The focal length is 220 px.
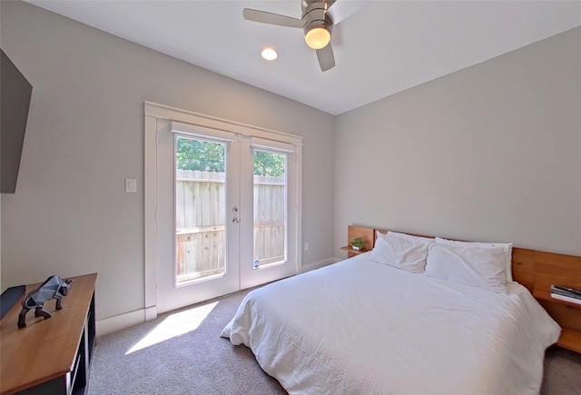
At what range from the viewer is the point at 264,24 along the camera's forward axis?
1.83 metres

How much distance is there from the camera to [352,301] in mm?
1652

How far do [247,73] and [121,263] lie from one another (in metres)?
2.38

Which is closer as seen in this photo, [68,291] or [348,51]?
[68,291]

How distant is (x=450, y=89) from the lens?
8.29 feet

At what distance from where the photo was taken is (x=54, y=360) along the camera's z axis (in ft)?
2.98

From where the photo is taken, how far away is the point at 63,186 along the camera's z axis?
5.92 ft

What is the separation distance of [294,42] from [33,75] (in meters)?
2.09

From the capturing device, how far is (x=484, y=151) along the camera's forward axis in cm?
230

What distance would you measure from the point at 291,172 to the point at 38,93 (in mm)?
2567

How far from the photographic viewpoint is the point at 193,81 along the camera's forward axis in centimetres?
245

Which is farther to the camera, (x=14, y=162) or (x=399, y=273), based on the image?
(x=399, y=273)

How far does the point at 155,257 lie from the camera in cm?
221

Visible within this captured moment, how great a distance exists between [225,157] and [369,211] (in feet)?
7.22

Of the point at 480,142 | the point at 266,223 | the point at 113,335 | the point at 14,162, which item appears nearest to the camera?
the point at 14,162

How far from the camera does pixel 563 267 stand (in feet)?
6.04

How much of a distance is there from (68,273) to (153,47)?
2.19 meters

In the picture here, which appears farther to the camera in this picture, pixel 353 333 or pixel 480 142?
pixel 480 142

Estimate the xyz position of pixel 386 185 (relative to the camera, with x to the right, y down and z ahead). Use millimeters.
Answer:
(1358, -167, 3145)

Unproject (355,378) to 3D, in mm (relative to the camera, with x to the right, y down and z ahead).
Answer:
(301, 838, 1029)

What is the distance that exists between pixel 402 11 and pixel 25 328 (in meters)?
3.05

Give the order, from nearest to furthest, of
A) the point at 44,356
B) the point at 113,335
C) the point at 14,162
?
the point at 44,356, the point at 14,162, the point at 113,335

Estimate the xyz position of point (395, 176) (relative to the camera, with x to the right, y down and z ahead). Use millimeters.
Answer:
(1437, -286, 3041)
